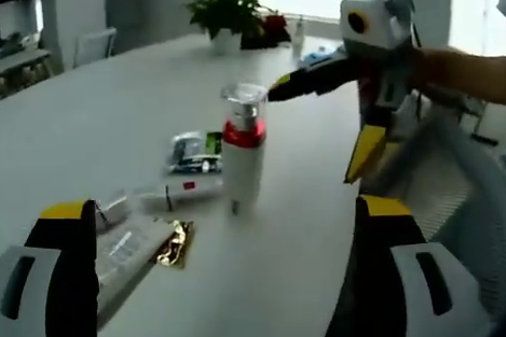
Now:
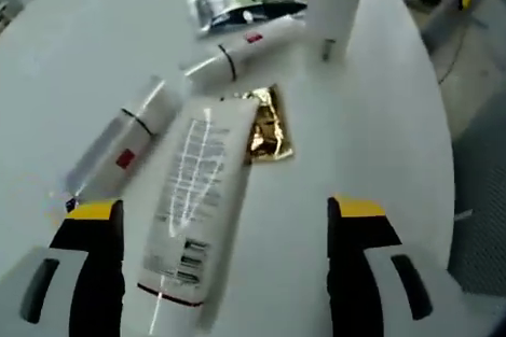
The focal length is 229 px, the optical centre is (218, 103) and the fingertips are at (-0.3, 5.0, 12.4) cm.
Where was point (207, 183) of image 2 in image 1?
[121, 261]
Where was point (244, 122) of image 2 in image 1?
[160, 237]
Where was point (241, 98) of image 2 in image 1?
[167, 223]
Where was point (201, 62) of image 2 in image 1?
[147, 192]
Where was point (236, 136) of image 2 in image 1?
[151, 243]
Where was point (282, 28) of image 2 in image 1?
[213, 184]
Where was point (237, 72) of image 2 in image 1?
[173, 206]
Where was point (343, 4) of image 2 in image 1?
[242, 180]
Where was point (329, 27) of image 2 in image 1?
[234, 192]
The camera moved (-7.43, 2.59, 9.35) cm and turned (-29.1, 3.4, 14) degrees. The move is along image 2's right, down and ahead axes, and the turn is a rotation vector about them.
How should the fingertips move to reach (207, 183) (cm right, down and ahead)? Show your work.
Match in image 1: (121, 261)
Lens distortion: too large to triangulate
Depth by eye ≈ 13.6 cm
Right of the camera ≈ -0.7 cm
Down from the camera ≈ 4.9 cm
Offset = (right, down, depth) − fingertips = (-0.7, 4.9, 13.6) − (-0.3, 5.0, 12.4) = (-0.4, -0.1, 1.2) cm
If I closed now, would that point be between the fingertips? maybe
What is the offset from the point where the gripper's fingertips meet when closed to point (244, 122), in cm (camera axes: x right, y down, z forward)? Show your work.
Match in image 1: (160, 237)
Lens distortion: significant, but it mostly cancels in the depth
With the camera's turn undone = (160, 237) rotated by (29.1, -3.4, -14) degrees = (172, 119)
Shift in x = 172 − 244 = -72 px
Pixels from centre = 172 − 218 = -46 px
Depth = (focal length × move right − pixels from centre × move ahead) ÷ shift = (229 × (-7.43) − (-46) × 9.35) ÷ (-72) = (-1701.47 − (-430.1)) ÷ (-72) = -1271.37 ÷ (-72) = 17.7 cm
Right of the camera = (x − centre x) × depth ÷ focal length = (244 − 218) × 17.7 ÷ 229 = 2.0 cm
Down from the camera = (y − centre y) × depth ÷ focal length = (122 − 103) × 17.7 ÷ 229 = 1.5 cm
Offset = (right, down, depth) − fingertips = (2.0, 1.5, 17.7) − (-0.3, 5.0, 12.4) = (2.3, -3.5, 5.3) cm
If I closed now, would that point be between the fingertips? no
